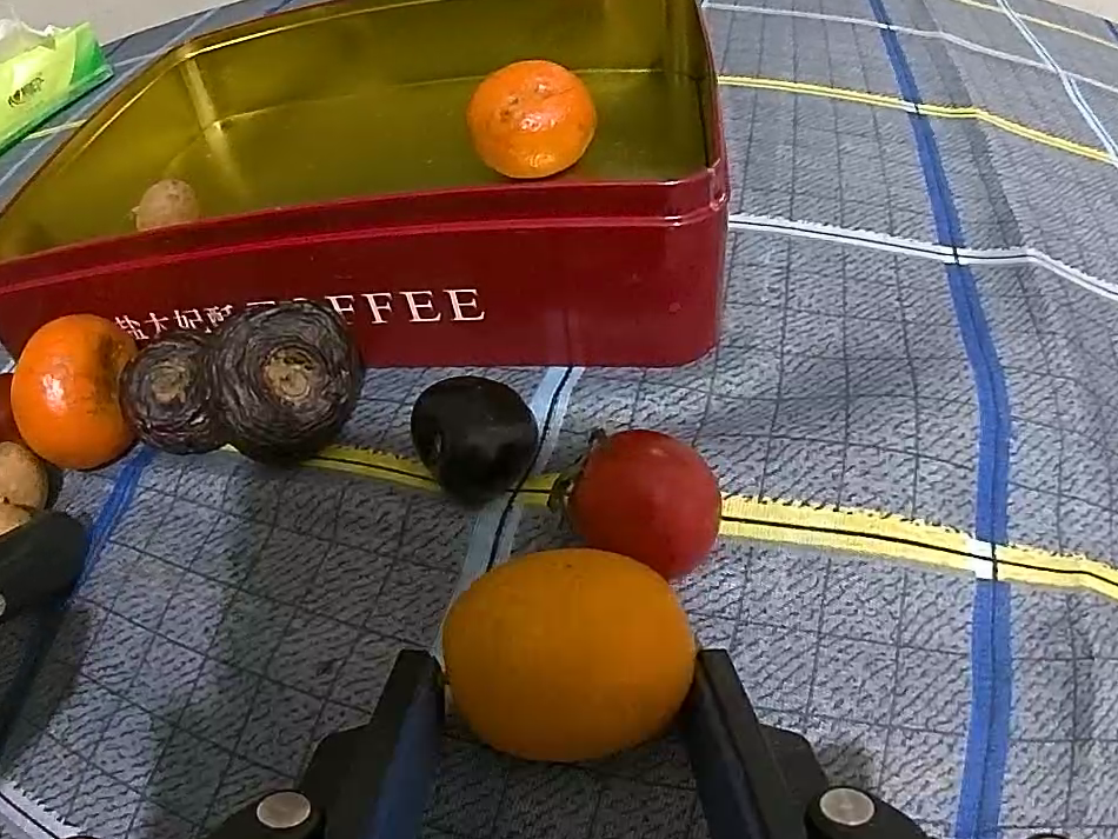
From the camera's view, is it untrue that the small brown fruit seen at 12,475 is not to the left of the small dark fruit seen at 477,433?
yes
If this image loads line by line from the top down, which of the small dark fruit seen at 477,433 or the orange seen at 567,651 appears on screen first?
the small dark fruit
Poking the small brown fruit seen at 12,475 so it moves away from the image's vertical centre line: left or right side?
right
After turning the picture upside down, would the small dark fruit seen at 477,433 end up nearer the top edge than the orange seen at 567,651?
no
